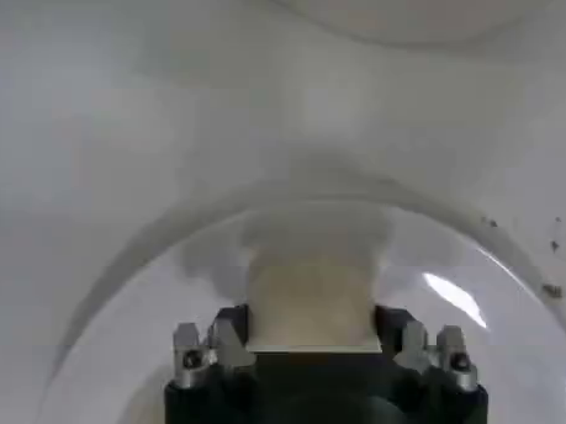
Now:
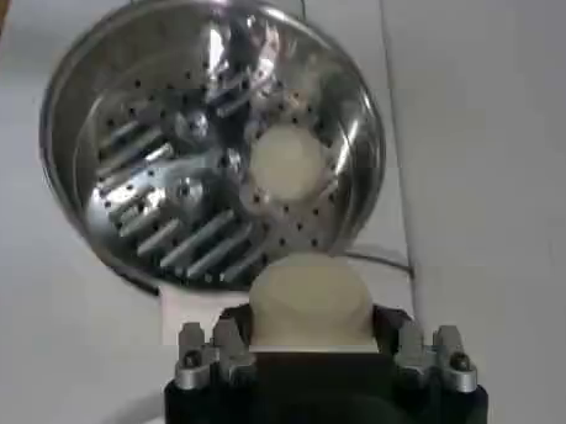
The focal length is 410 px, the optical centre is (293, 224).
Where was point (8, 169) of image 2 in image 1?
out of view
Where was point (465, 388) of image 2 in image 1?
on the gripper
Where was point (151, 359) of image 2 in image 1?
[275, 115]
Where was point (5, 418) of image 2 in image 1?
[22, 182]
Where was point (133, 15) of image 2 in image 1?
out of view
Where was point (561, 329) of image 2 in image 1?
out of view
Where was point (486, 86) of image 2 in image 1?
out of view
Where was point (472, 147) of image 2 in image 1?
out of view
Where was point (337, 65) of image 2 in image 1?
out of view
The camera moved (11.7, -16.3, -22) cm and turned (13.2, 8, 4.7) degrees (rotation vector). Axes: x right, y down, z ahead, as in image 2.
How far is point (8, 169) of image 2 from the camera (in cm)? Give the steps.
Same point in image 1: out of view, so can't triangulate
Depth ≈ 51.1 cm
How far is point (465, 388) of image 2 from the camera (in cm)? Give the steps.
Same point in image 1: it moves with the camera, so can't triangulate
Depth ≈ 12.7 cm
